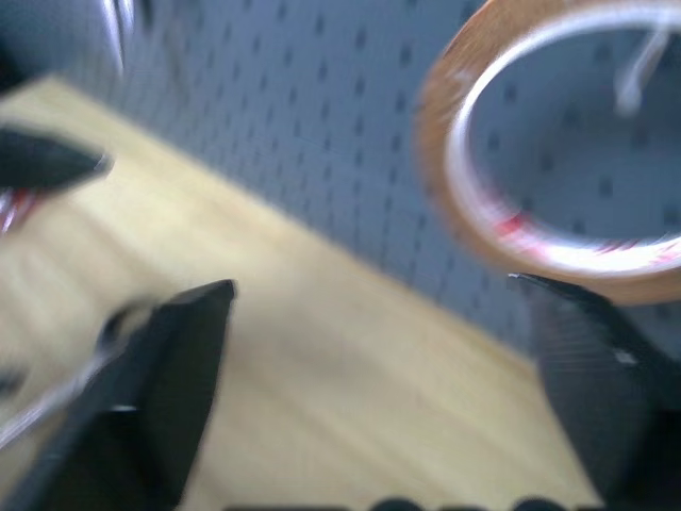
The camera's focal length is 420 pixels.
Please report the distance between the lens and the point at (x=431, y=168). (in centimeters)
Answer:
17.1 cm
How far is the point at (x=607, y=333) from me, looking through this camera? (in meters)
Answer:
0.072 m
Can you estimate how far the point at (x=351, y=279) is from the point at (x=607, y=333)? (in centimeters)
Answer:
27.0 cm
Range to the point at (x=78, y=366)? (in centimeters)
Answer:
29.9 cm
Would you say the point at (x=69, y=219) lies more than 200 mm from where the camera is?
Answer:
Yes
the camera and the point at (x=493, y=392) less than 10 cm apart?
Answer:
No
